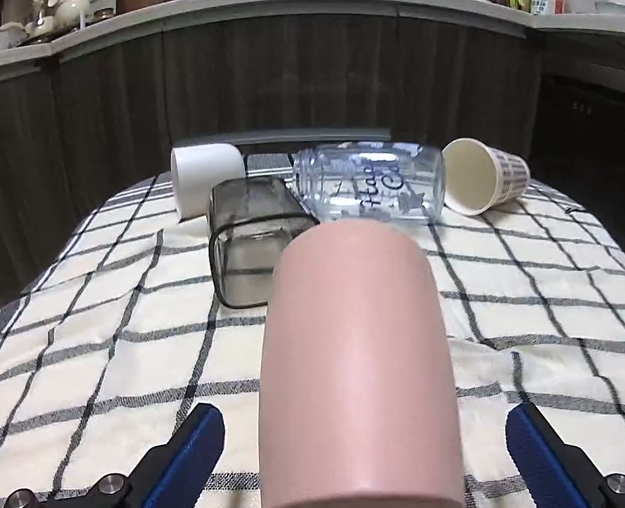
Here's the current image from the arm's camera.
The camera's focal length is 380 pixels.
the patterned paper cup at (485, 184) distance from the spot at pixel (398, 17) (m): 0.719
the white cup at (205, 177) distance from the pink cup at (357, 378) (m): 0.277
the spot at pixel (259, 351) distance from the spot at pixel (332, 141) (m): 0.859
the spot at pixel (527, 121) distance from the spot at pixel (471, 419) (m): 1.037
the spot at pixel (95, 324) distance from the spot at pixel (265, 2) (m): 0.880
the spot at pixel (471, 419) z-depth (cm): 14.3
